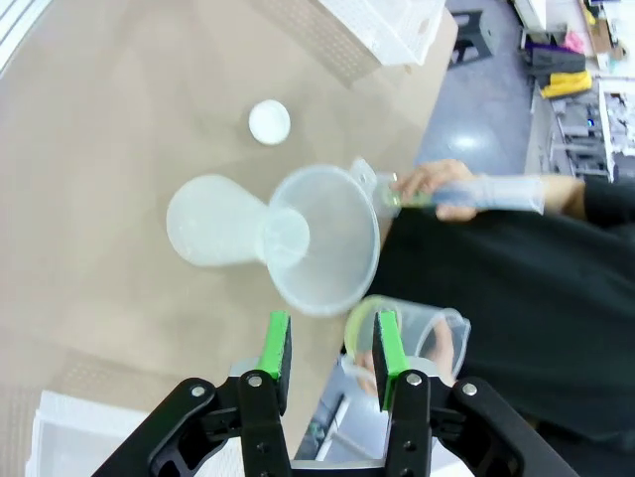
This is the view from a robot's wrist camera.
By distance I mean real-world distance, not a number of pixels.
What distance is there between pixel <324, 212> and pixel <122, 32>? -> roughly 11.8 in
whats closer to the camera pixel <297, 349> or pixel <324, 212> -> pixel <324, 212>
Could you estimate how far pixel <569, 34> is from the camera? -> roughly 91.1 in
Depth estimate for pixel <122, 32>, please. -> roughly 11.8 in
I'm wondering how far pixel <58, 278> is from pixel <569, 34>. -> roughly 150.3 in
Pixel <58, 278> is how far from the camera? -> roughly 11.9 in
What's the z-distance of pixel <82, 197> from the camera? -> roughly 12.2 in
